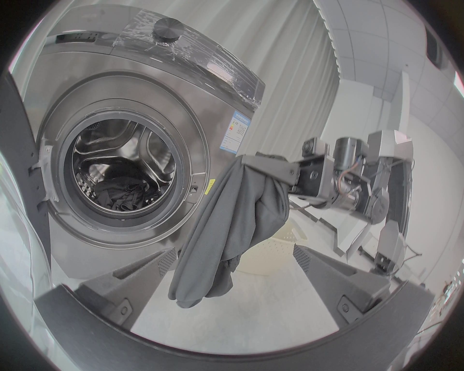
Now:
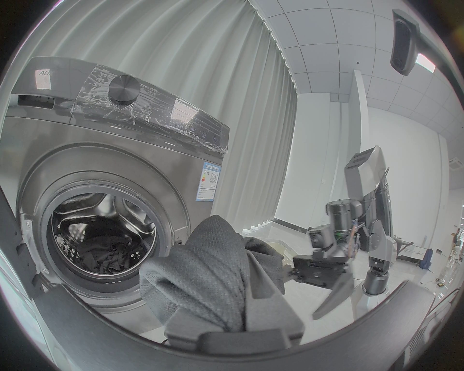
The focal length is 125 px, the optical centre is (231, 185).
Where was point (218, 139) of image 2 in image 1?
[252, 91]
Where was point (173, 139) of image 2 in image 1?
[209, 80]
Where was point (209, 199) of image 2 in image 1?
[233, 150]
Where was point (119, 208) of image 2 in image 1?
[142, 153]
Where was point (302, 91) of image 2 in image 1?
[346, 77]
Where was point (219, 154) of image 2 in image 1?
[251, 106]
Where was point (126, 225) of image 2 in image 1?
[146, 171]
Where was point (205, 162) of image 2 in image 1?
[235, 111]
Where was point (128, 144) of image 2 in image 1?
[165, 78]
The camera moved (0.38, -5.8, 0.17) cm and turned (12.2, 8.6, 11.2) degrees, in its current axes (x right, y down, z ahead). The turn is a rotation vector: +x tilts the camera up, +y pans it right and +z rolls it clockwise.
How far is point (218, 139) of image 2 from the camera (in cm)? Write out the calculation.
Same point in image 1: (252, 91)
Lens distortion: too large to triangulate
Depth ≈ 33.3 cm
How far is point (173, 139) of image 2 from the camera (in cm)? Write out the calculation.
Same point in image 1: (209, 80)
Lens distortion: too large to triangulate
Depth ≈ 24.4 cm
